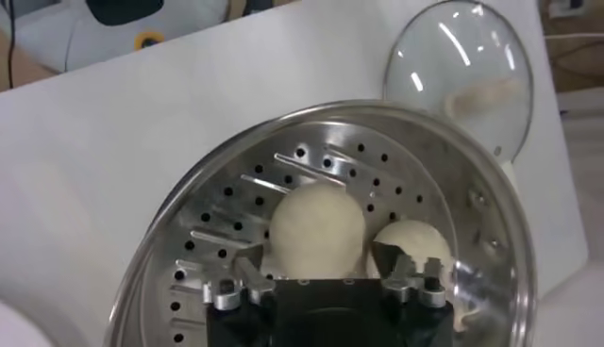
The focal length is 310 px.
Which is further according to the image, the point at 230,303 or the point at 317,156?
the point at 317,156

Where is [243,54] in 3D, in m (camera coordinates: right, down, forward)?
(-0.074, -0.151, 0.374)

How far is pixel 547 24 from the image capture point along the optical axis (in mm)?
1096

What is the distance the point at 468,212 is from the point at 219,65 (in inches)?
12.18

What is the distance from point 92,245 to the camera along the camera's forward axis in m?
0.337

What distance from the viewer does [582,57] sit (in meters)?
1.061

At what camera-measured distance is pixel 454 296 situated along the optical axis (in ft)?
0.968

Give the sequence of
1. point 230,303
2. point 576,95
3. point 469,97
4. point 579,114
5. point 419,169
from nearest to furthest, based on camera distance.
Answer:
point 230,303 < point 419,169 < point 469,97 < point 576,95 < point 579,114

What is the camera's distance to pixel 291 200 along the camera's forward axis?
0.748 feet

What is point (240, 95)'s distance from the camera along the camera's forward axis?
37.6 cm

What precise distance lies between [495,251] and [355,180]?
131 mm

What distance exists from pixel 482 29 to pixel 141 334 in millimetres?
582

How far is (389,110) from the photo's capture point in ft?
0.626

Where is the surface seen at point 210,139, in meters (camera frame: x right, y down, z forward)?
(-0.111, -0.048, 0.369)

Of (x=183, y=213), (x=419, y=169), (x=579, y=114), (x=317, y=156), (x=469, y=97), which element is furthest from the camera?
(x=579, y=114)

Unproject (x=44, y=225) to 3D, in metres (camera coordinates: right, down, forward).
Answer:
(-0.272, 0.049, 0.322)

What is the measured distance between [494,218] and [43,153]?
43.1cm

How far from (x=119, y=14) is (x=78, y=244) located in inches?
25.84

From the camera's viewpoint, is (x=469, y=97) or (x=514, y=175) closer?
(x=469, y=97)

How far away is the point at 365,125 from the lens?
26.0 cm

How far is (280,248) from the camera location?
24.4 centimetres

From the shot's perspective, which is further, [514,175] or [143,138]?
[514,175]

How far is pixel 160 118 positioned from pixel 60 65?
2.042ft
